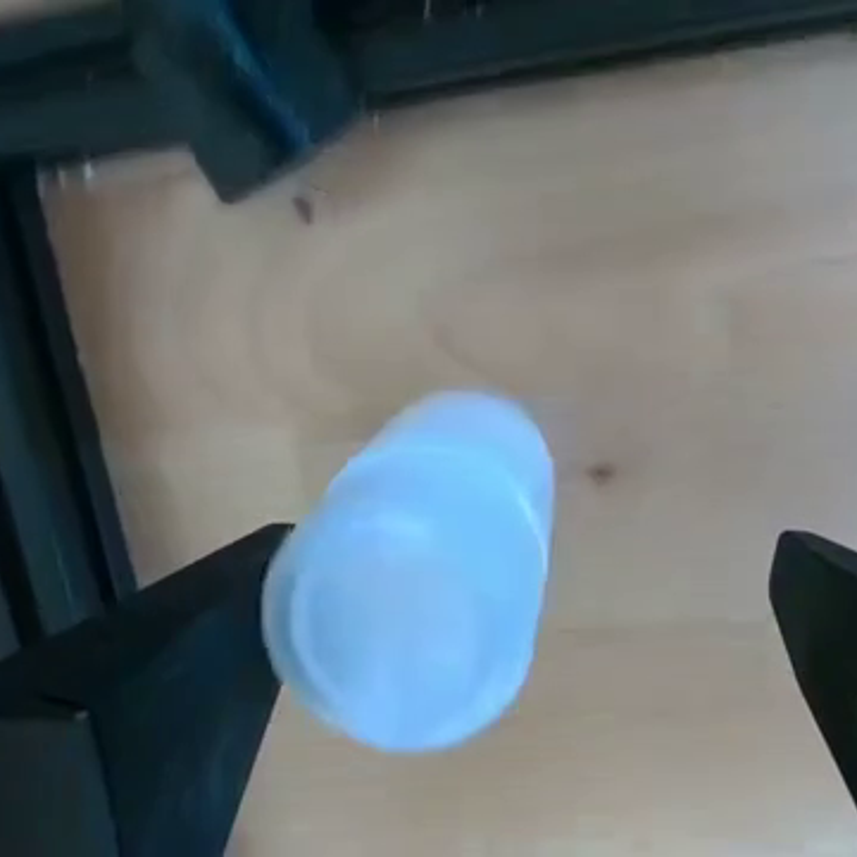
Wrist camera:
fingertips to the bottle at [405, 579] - 1.3 in
